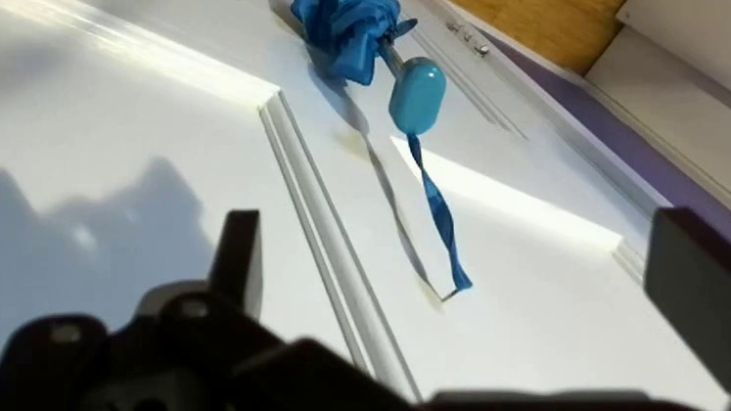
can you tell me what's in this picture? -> a folded blue umbrella with a teal handle is by a white panelled surface, its strap reaching a small hook, with dark gripper parts in the foreground.
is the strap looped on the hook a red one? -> no, the strap is blue
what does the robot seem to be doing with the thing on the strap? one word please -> hanging
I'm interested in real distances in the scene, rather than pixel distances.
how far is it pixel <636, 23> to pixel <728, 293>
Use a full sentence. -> Taking depth into account, pixel <636, 23> and pixel <728, 293> are 165.7 cm apart.
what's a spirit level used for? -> it's used to check whether a surface is perfectly horizontal or vertical.
